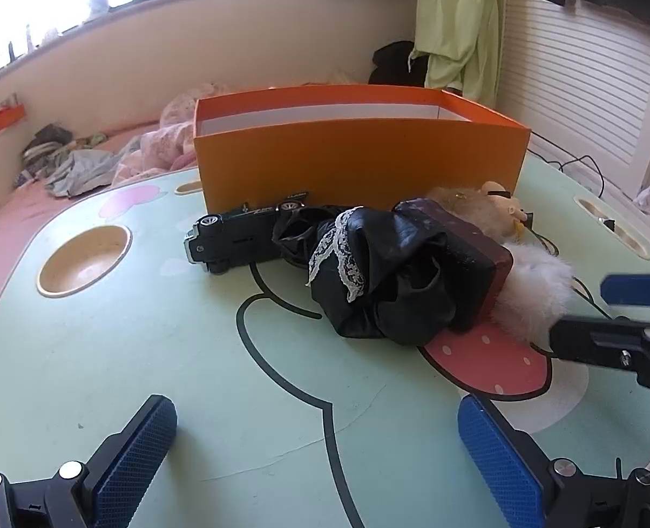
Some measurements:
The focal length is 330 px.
The orange box at pixel 361,162 sits 18.6 cm from the camera.
Looking at the dark red pouch at pixel 474,254 and the dark toy car at pixel 237,238, the camera sits closer to the dark red pouch.
From the lens, the tan plush dog keychain at pixel 485,205 is about 16.7 cm away.
The z-distance from the camera to the green table at pixel 156,367 is 12.2 cm.
The distance between the lens and the point at 78,387 is 11.0 cm.
The distance between the lens and the point at 229,319 is 14.4 cm.
Comparing the point at 465,170 with the point at 205,332, the object at greater depth is the point at 465,170.
The scene depth at the point at 183,464 is 9.0 cm.
